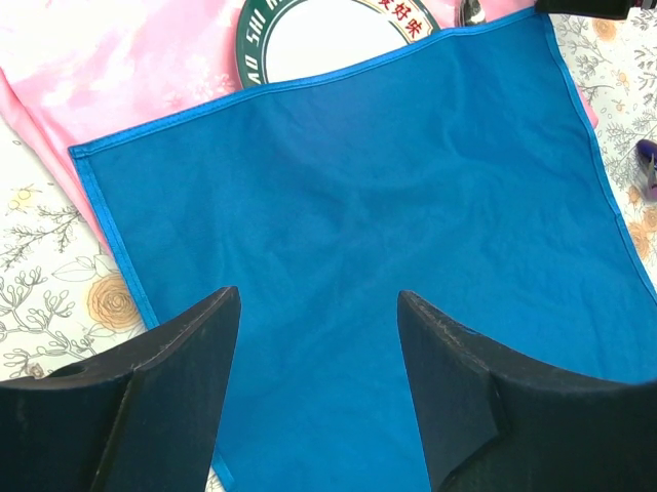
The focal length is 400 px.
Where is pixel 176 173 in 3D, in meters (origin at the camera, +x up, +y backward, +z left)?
(0.054, -0.285, 0.103)

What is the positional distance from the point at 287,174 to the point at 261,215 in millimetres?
39

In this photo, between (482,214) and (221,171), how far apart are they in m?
0.240

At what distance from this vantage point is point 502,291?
1.242ft

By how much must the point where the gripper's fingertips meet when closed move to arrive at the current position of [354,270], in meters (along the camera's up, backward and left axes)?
(0.001, -0.178, -0.029)

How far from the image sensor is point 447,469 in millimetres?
91

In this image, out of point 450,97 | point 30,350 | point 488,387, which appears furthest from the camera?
point 450,97

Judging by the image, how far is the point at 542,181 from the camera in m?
0.408

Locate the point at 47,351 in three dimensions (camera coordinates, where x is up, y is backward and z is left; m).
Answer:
(-0.065, -0.256, 0.176)

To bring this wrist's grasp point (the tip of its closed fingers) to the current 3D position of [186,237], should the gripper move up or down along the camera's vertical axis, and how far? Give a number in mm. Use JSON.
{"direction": "up", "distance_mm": 27}

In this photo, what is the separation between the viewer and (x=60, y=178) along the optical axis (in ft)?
0.859

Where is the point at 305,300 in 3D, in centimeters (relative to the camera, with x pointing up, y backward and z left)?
(-3.9, -31.1, 1.2)

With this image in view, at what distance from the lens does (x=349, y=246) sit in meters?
0.326

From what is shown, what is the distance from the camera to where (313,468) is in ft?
0.994

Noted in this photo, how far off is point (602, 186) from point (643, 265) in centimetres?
10.4

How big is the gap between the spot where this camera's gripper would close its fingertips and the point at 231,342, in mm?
34

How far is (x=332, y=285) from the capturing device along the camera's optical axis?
1.048ft

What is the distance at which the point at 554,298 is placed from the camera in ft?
1.312

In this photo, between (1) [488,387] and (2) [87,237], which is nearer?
(1) [488,387]

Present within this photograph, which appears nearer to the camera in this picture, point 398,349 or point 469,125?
point 398,349

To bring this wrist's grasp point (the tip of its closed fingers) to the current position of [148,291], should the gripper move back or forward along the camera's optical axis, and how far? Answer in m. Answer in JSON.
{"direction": "forward", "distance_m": 0.123}

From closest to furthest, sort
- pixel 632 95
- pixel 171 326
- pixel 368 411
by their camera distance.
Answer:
pixel 171 326 < pixel 368 411 < pixel 632 95

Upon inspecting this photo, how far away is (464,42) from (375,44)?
9.3cm

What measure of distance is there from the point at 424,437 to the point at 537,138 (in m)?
0.391

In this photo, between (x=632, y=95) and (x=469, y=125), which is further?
(x=632, y=95)

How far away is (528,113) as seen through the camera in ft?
1.332

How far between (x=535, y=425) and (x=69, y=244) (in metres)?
0.292
